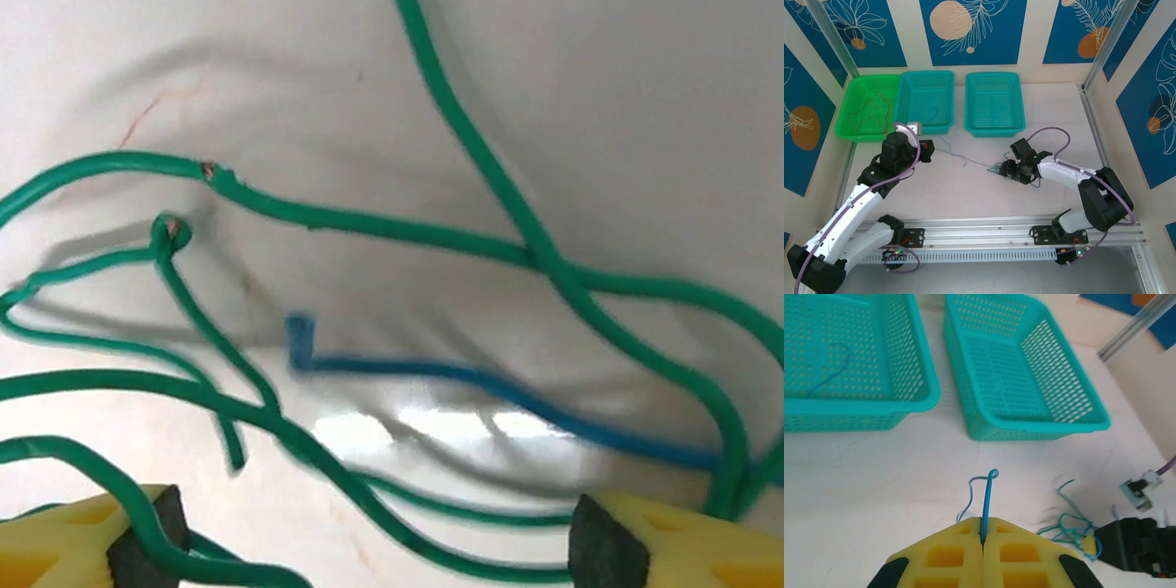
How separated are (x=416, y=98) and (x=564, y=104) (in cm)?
2.1

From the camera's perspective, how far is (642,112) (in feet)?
0.266

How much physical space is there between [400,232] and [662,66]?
1.66 inches

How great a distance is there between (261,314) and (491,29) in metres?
0.061

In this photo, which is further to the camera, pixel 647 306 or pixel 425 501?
pixel 425 501

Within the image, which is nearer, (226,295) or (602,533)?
(602,533)

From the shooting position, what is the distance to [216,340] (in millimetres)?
117

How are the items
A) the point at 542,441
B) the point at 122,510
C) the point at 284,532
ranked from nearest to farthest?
the point at 122,510
the point at 542,441
the point at 284,532

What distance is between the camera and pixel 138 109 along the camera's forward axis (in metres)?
0.108

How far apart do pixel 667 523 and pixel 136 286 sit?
99 mm

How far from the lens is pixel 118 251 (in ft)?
0.394

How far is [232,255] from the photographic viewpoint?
0.111 metres

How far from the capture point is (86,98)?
0.366ft

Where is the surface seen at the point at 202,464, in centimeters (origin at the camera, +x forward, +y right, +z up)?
(13.0, -3.9, -3.5)

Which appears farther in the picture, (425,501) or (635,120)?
(425,501)

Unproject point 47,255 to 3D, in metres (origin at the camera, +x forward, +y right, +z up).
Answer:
(0.127, -0.071, 0.008)

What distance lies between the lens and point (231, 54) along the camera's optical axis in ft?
0.324

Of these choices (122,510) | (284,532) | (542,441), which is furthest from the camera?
(284,532)

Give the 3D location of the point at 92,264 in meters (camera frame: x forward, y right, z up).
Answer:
(0.122, -0.059, 0.006)

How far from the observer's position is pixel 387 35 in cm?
8.9

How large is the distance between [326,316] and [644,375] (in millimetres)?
51

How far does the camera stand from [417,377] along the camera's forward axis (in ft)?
0.344

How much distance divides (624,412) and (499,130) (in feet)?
0.148
